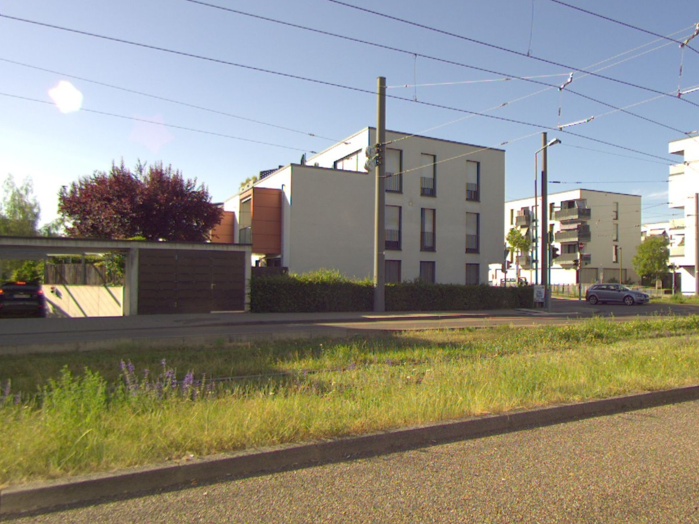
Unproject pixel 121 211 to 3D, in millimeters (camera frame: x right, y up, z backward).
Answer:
(-10620, 2293, -27149)

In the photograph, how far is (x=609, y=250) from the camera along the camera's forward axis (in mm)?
75468

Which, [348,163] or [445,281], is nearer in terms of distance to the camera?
[445,281]

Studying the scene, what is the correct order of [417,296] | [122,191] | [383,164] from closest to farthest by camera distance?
[417,296]
[122,191]
[383,164]

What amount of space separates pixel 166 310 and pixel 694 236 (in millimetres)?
55705

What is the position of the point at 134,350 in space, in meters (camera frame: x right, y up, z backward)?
(-3.94, -1.57, -10.64)

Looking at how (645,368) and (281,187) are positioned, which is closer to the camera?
(645,368)

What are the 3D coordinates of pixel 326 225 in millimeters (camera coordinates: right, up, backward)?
(-1109, 1733, -28019)

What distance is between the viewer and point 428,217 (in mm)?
31154

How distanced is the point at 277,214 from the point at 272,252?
183 centimetres

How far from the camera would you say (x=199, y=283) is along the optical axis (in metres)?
21.6

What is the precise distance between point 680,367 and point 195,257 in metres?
17.7

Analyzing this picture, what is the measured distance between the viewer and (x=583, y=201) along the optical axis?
241 ft

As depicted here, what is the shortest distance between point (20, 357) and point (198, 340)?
10.4 ft

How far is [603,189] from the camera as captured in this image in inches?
2958

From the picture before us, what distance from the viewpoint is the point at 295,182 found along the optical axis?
89.4 ft

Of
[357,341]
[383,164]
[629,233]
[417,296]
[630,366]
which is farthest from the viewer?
[629,233]

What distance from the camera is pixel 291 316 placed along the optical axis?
65.8 ft

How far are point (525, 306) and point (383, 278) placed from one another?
7.45 meters

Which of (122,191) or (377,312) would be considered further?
(122,191)

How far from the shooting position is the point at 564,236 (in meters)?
73.8

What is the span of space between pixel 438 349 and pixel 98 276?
70.9 feet

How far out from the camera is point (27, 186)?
5483 cm
